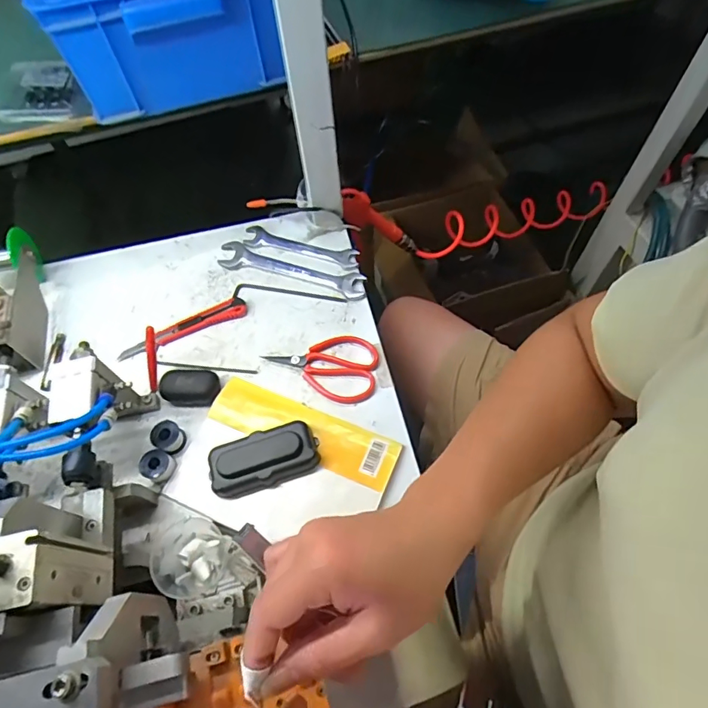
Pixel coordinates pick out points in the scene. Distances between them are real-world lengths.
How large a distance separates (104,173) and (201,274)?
2.655 ft

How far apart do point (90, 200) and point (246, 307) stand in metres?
0.950

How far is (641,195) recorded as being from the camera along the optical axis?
871mm

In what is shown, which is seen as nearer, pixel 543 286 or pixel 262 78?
pixel 262 78

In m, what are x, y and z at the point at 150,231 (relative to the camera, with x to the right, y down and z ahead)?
(-0.552, -0.332, 1.301)

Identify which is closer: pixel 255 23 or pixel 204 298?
pixel 255 23

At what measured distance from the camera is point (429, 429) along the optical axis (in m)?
0.667

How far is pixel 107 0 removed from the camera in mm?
444

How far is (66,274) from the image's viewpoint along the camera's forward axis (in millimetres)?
616

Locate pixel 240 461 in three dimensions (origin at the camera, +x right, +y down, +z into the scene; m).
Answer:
(-0.110, 0.104, 0.465)

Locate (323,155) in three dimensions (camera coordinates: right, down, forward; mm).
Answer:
(-34, -225, 544)

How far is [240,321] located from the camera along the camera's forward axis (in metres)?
0.575

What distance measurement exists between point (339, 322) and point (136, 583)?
0.335 metres

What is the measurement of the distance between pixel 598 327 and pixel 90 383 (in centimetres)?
42.2

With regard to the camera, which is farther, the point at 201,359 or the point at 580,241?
the point at 580,241

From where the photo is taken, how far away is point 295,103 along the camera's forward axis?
19.29 inches

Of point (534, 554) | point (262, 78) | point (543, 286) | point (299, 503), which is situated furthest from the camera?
point (543, 286)

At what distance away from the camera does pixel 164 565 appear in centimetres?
45.2

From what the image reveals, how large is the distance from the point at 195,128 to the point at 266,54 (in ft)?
2.000

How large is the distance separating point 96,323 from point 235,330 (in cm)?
18.4

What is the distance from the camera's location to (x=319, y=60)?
447mm

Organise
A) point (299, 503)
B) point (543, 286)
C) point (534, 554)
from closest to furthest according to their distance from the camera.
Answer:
point (534, 554)
point (299, 503)
point (543, 286)

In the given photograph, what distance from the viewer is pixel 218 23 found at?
485 mm
